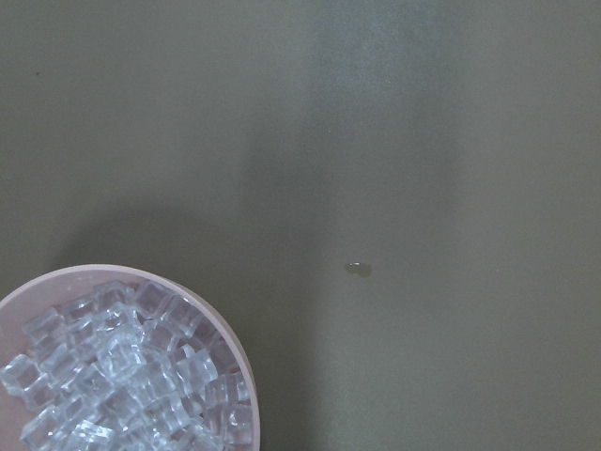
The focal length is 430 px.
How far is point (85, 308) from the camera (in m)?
0.314
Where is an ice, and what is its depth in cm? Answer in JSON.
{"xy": [22, 371], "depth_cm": 31.1}
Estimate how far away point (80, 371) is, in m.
0.306
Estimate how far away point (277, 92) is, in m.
0.366
